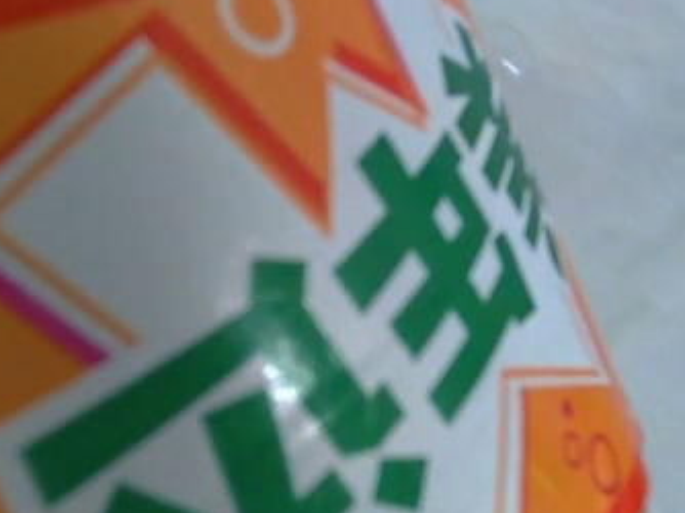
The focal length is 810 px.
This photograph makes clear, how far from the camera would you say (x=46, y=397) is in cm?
4.9

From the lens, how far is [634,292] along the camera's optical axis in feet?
1.782

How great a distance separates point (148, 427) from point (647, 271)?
551 mm

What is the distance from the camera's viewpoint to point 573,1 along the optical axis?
0.708m

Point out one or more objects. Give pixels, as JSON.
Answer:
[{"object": "orange-labelled bottle", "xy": [185, 304]}]

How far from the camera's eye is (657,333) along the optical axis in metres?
0.528

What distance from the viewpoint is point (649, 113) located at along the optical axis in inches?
25.38

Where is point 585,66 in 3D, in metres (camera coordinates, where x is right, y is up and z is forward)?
(0.197, 0.154, 0.661)

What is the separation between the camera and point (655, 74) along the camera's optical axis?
26.46 inches

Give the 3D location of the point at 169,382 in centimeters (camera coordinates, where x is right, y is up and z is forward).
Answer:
(-1.1, -0.8, 5.1)

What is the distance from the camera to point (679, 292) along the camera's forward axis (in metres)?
0.550

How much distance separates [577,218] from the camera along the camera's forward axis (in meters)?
0.570

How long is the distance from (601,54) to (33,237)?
685mm

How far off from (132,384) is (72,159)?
0.015 m
